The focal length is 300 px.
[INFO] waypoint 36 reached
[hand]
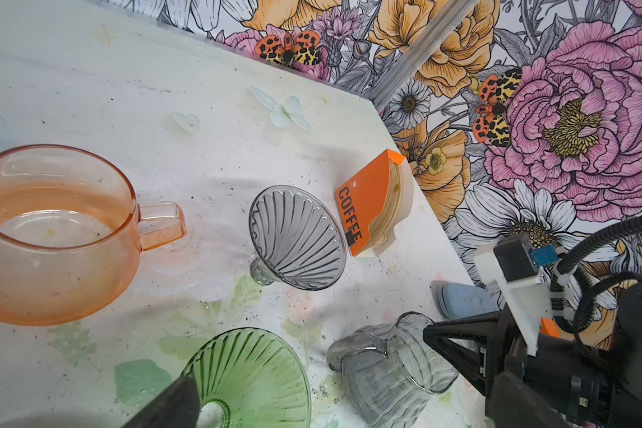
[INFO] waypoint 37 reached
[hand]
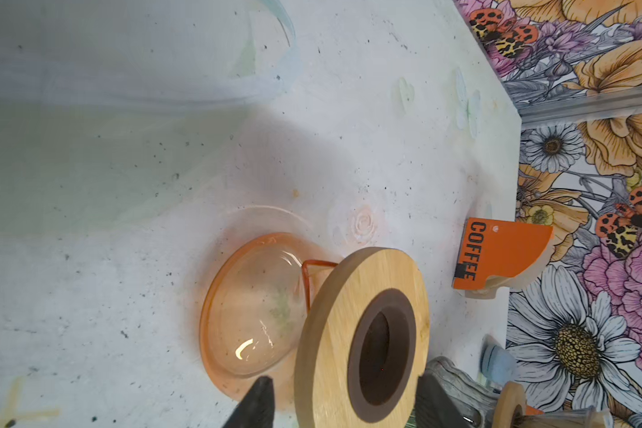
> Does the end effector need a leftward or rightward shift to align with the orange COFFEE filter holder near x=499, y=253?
Right.
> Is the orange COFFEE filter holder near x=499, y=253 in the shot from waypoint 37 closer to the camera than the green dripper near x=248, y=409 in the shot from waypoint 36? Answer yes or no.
No.
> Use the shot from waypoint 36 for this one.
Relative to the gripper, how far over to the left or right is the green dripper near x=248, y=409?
Left 7.8 cm.
